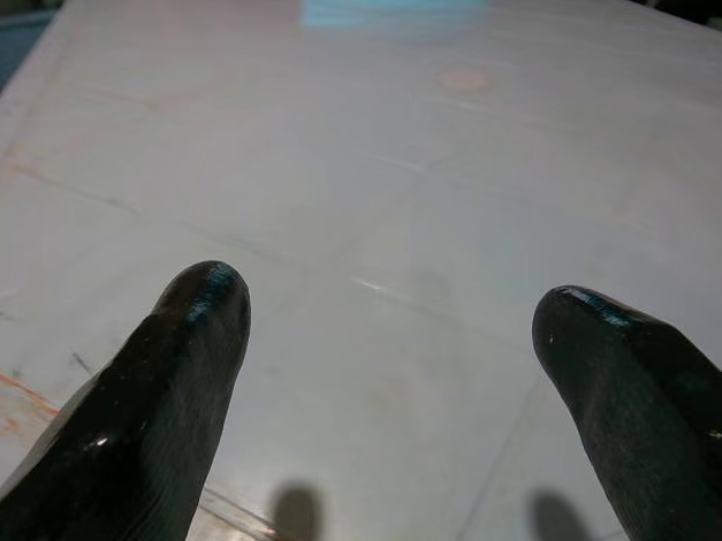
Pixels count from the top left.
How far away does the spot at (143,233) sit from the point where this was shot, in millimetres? About 258 mm.
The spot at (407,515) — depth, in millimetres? About 150 mm.
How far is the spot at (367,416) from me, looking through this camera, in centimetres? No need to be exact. About 18 cm.
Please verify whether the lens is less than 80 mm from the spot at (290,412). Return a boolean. False
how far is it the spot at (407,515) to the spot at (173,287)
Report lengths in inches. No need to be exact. About 4 in.
